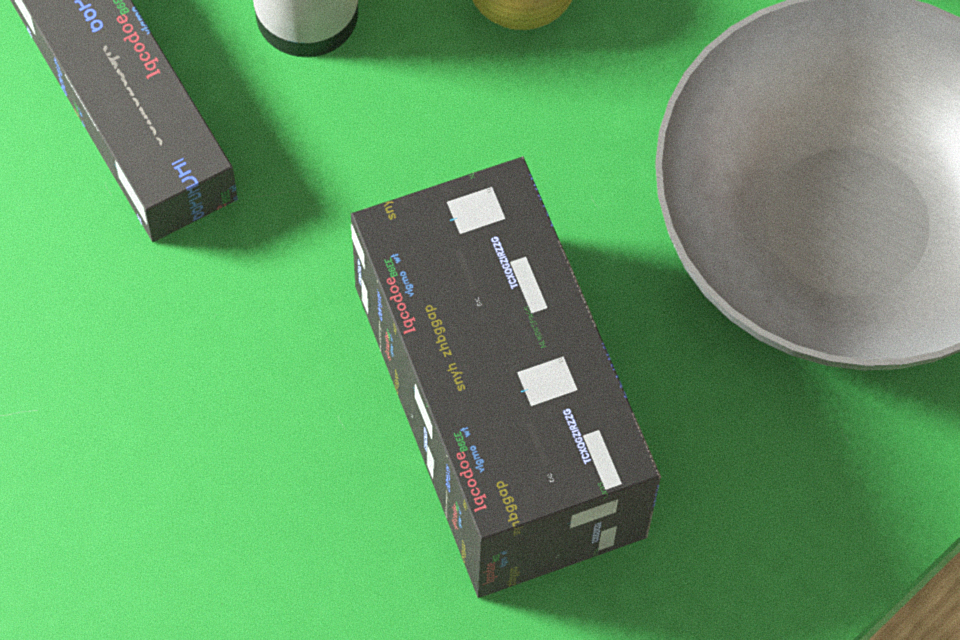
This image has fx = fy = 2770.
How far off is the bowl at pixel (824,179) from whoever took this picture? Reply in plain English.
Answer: The distance between the lens and the bowl at pixel (824,179) is 4.4 ft.
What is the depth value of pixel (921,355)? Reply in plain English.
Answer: Pixel (921,355) lies at roughly 4.1 ft from the camera.
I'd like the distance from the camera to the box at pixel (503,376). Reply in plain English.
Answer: The scene depth at the box at pixel (503,376) is 4.0 ft.
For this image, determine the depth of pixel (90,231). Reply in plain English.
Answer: Relative to the camera, pixel (90,231) sits at a depth of 4.4 ft.
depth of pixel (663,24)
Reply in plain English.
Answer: Seen from the camera, pixel (663,24) lies at a depth of 4.6 ft.
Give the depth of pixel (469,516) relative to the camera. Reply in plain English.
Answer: Pixel (469,516) sits 4.0 ft from the camera.
